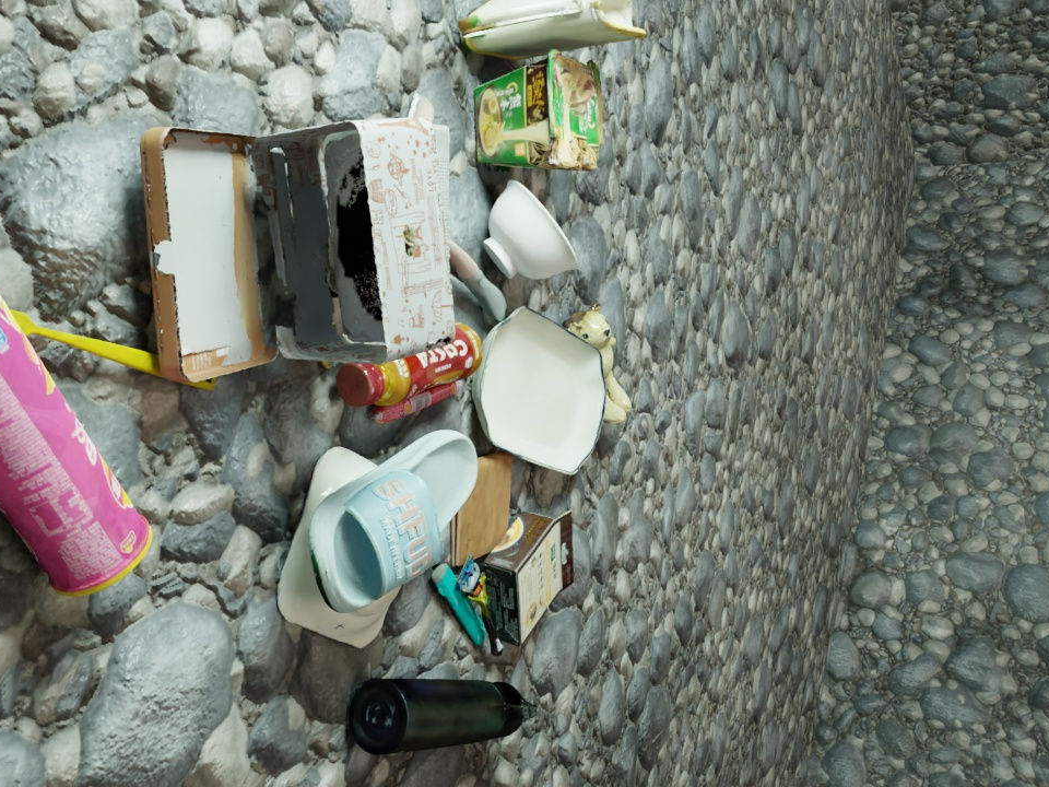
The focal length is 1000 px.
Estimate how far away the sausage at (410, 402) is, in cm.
98.5
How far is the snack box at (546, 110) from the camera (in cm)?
105.5
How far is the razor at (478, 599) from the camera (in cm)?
109.1
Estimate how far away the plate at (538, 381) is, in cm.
115.5
